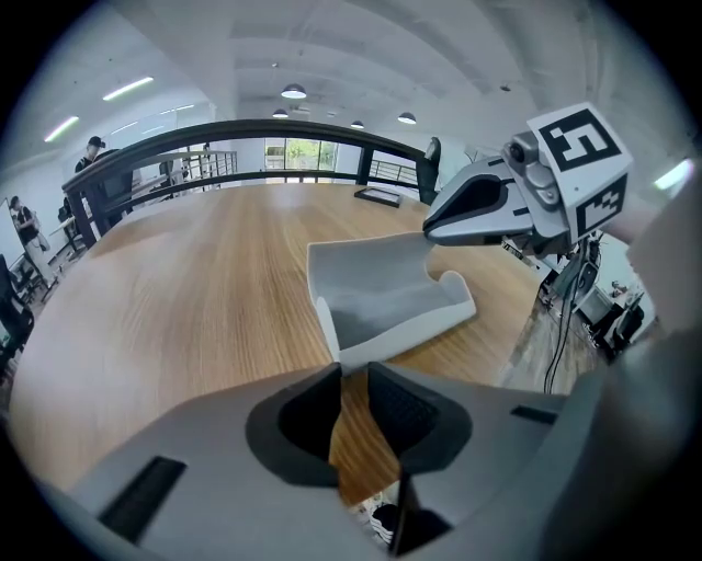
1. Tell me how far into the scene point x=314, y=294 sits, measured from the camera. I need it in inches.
~6.1 in
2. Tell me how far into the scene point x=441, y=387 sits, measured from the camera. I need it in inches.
~2.4 in
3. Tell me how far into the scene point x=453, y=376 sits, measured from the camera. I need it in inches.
~4.6 in
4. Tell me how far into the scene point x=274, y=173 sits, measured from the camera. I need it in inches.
~25.8 in
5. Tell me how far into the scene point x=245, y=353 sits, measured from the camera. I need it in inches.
~4.2 in
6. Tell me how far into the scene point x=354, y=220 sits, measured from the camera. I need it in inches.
~13.1 in
